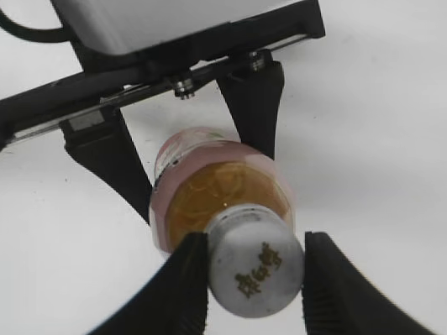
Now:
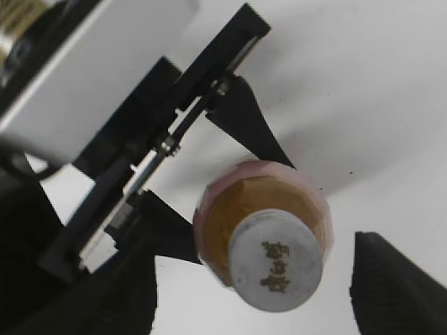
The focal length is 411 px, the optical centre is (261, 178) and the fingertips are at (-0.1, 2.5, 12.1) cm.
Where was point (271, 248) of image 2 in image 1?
[268, 252]
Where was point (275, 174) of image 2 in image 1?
[270, 171]
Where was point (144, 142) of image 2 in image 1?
[164, 71]
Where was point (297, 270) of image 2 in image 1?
[272, 287]
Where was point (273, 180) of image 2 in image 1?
[267, 177]
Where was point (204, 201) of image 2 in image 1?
[182, 163]
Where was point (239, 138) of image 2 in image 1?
[236, 114]
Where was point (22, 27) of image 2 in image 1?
out of view
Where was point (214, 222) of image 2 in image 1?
[191, 191]
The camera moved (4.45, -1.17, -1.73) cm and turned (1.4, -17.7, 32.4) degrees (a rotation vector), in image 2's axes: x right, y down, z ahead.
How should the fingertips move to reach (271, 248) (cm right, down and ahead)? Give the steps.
In image 1: (268, 252)
Lens distortion: small
With the camera's turn undone = (268, 252) rotated by (-1.4, 17.7, -32.4) degrees = (439, 214)
Shift in x = 439 − 271 = 168 px
Pixels from centre = 439 − 261 = 178 px
Depth = (focal length × move right − pixels from centre × move ahead) / shift = (411 × 4.45 − 178 × (-1.73)) / 168 = (1828.95 − (-307.94)) / 168 = 2136.89 / 168 = 12.7 cm
Right of the camera = (x − centre x) × depth / focal length = (271 − 261) × 12.7 / 411 = 0.3 cm
Down from the camera = (y − centre y) × depth / focal length = (248 − 178) × 12.7 / 411 = 2.2 cm
Offset = (right, down, depth) − fingertips = (0.3, 2.2, 12.7) − (-0.1, 2.5, 12.1) = (0.4, -0.3, 0.6) cm
If I closed now, would that point be between the fingertips? maybe
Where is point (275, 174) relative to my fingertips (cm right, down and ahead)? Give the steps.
In image 1: (270, 171)
Lens distortion: small
With the camera's turn undone = (270, 171) rotated by (-1.4, 17.7, -32.4) degrees = (392, 140)
Shift in x = 392 − 275 = 117 px
Pixels from centre = 392 − 261 = 131 px
Depth = (focal length × move right − pixels from centre × move ahead) / shift = (411 × 4.45 − 131 × (-1.73)) / 117 = (1828.95 − (-226.63)) / 117 = 2055.58 / 117 = 17.6 cm
Right of the camera = (x − centre x) × depth / focal length = (275 − 261) × 17.6 / 411 = 0.6 cm
Down from the camera = (y − centre y) × depth / focal length = (174 − 178) × 17.6 / 411 = -0.2 cm
Offset = (right, down, depth) − fingertips = (0.6, -0.2, 17.6) − (-0.1, 2.5, 12.1) = (0.7, -2.7, 5.5) cm
If I closed now, would that point be between the fingertips? no
